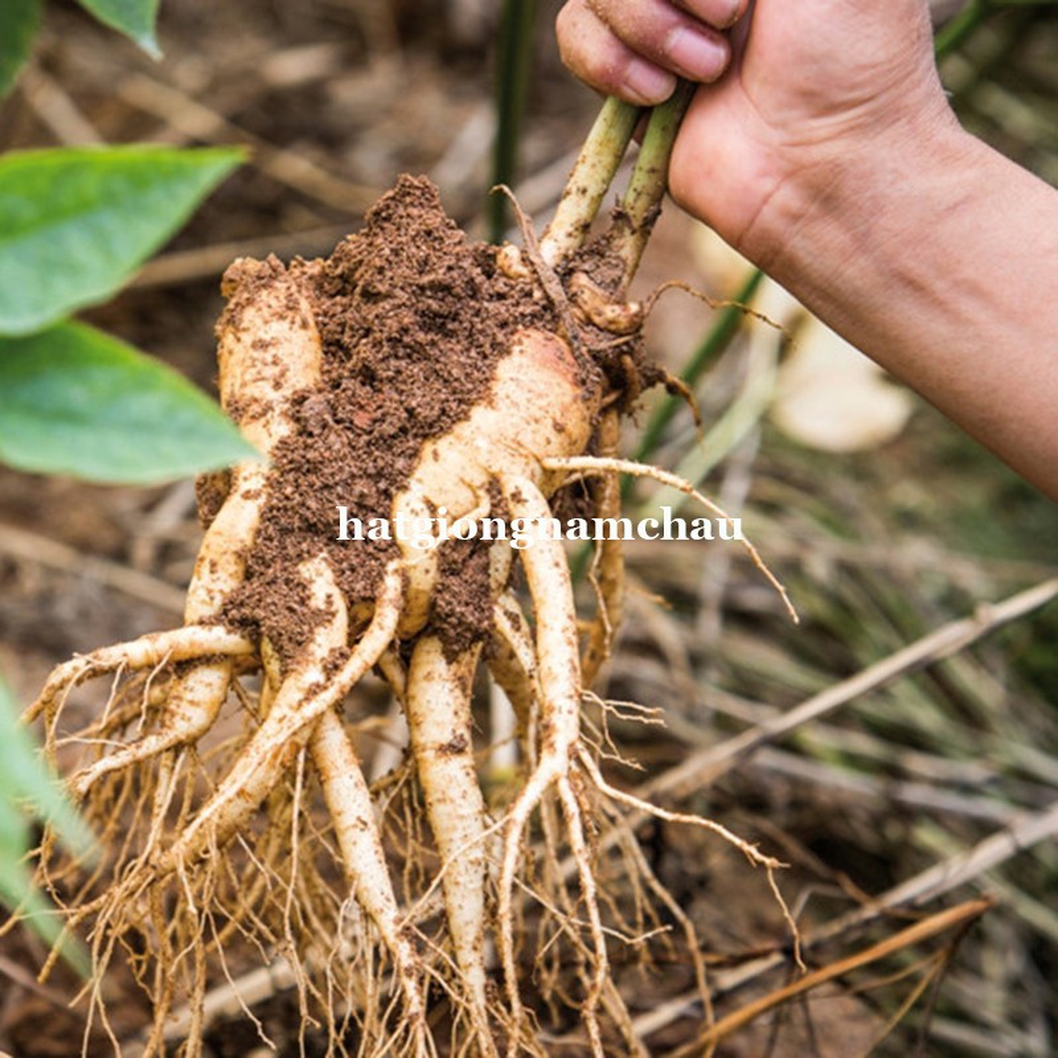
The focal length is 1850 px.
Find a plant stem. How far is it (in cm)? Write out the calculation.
Location: (648, 181)
Edge pixels: (619, 295), (680, 81)
Apparent size = √((680 - 619)² + (295 - 81)²) = 223 px
True size ≈ 6.4 cm
Distance = focal length × true size / apparent size = 1850 × 6.4 / 223 = 53.1 cm
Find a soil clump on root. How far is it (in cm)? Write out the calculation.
Location: (382, 406)
Edge pixels: (295, 652), (434, 188)
Apparent size = √((434 - 295)² + (652 - 188)²) = 484 px
True size ≈ 13.2 cm
Distance = focal length × true size / apparent size = 1850 × 13.2 / 484 = 50.5 cm
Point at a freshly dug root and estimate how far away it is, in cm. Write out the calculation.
Location: (400, 602)
Edge pixels: (333, 1045), (433, 192)
Apparent size = √((433 - 333)² + (1045 - 192)²) = 859 px
True size ≈ 23.2 cm
Distance = focal length × true size / apparent size = 1850 × 23.2 / 859 = 50.0 cm
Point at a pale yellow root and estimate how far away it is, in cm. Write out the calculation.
Location: (366, 858)
Edge pixels: (322, 716), (425, 1052)
Apparent size = √((425 - 322)² + (1052 - 716)²) = 351 px
True size ≈ 9.1 cm
Distance = focal length × true size / apparent size = 1850 × 9.1 / 351 = 48.0 cm
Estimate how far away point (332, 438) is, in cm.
49.5
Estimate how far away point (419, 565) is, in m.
0.49
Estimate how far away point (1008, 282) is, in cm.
53.1
